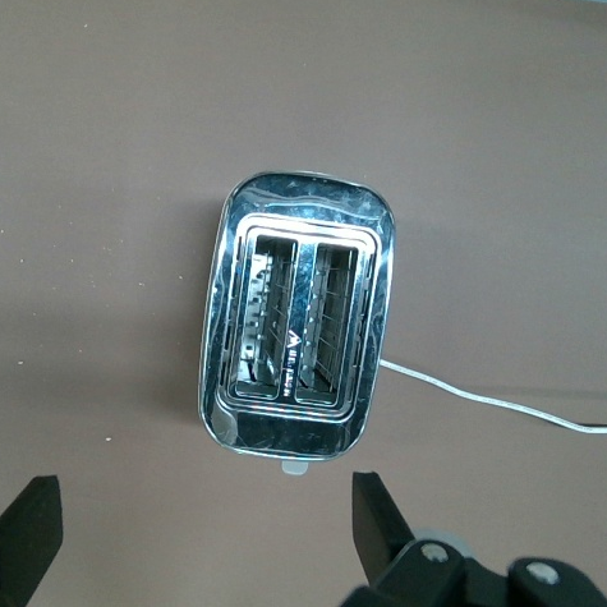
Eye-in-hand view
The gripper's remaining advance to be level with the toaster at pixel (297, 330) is 26 cm.
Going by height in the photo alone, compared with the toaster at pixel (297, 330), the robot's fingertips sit lower.
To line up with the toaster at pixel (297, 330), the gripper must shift right.
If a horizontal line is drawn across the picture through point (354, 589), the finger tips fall above it.
